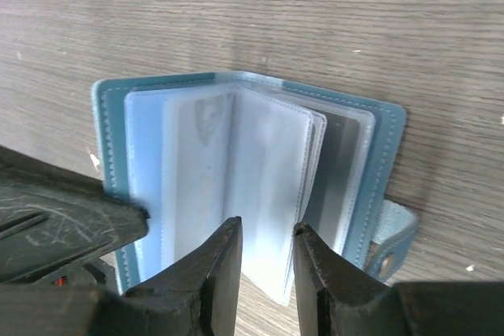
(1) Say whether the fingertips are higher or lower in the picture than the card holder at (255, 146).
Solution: lower
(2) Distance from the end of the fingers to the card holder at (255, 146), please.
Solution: 36 mm
